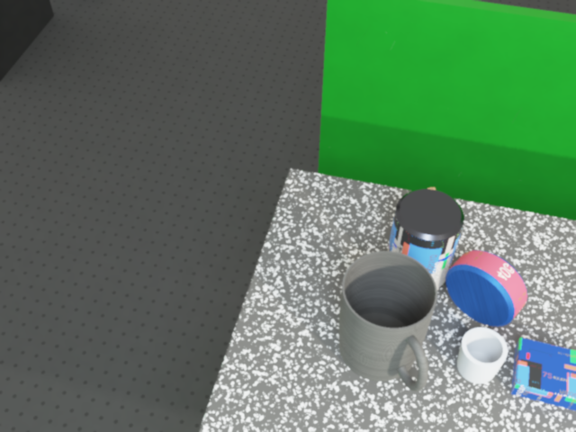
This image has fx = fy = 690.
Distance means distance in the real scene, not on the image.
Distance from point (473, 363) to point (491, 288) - 3 in
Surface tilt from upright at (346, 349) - 3 degrees
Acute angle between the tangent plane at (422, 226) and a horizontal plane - 0 degrees
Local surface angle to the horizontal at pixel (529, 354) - 0 degrees
